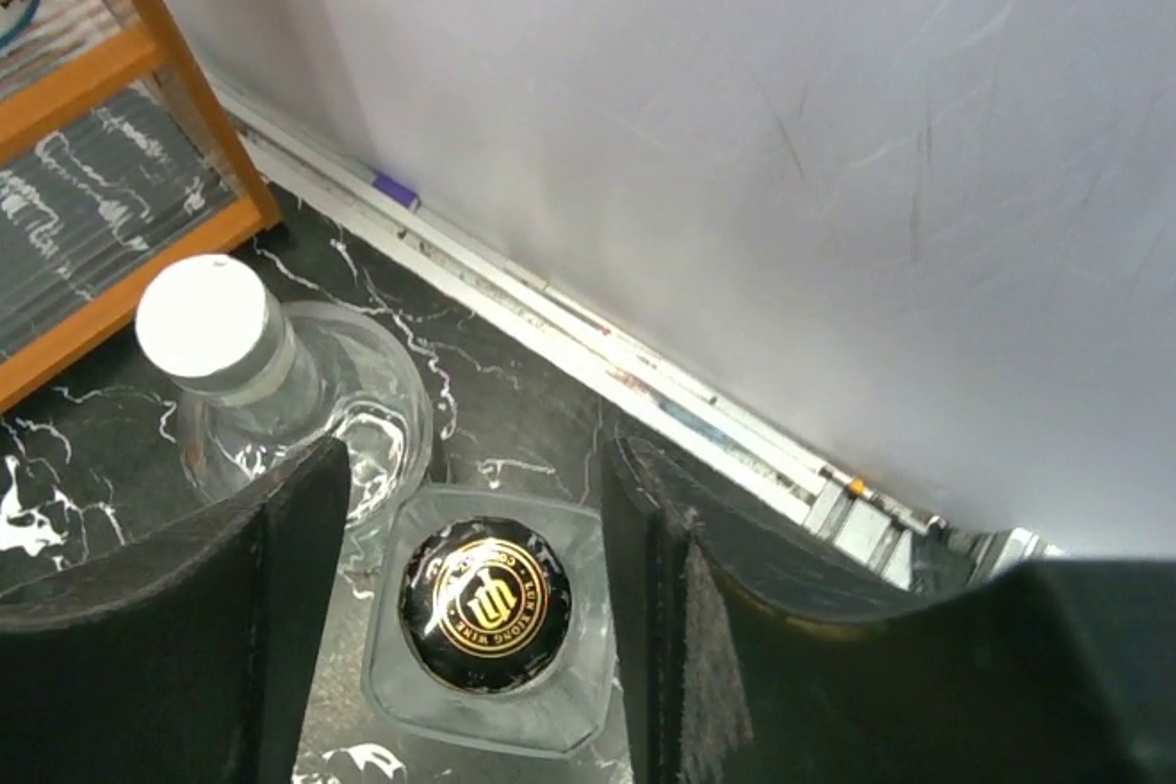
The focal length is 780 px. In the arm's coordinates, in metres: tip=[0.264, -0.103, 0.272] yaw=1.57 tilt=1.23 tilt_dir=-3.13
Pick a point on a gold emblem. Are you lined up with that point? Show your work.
Gold emblem: at (490, 579)
Where the gripper would land if it went straight down: (507, 577)
Offset right in the picture ≈ 0.004 m
Offset up in the picture ≈ -0.025 m
Picture right, in the arm's axes = (cos(yaw), sin(yaw)) = (cos(1.57), sin(1.57)) = (0.001, 1.000)
Picture up, in the arm's axes = (-sin(yaw), cos(yaw)) = (-1.000, 0.001)
Move = offset right × picture right + offset up × picture up = 0.004 × (0.001, 1.000) + (-0.025) × (-1.000, 0.001) = (0.025, 0.004) m
Goal = tip + move = (0.264, -0.103) + (0.025, 0.004) = (0.289, -0.099) m
Length of the move = √(0.025² + 0.004²) = 0.025 m
Lined up (within 0.02 m)? 0.025 ≥ 0.02, so no
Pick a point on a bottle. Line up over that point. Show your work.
Bottle: at (291, 373)
Where the gripper would land if it went straight down: (507, 577)
Offset right in the picture ≈ -0.055 m
Offset up in the picture ≈ 0.037 m
Picture right, in the arm's axes = (cos(yaw), sin(yaw)) = (cos(1.57), sin(1.57)) = (0.001, 1.000)
Picture up, in the arm's axes = (-sin(yaw), cos(yaw)) = (-1.000, 0.001)
Move = offset right × picture right + offset up × picture up = -0.055 × (0.001, 1.000) + 0.037 × (-1.000, 0.001) = (-0.037, -0.055) m
Goal = tip + move = (0.264, -0.103) + (-0.037, -0.055) = (0.227, -0.158) m
Length of the move = √((-0.037)² + (-0.055)²) = 0.066 m
Lined up before the move (within 0.02 m)? 0.066 ≥ 0.02, so no
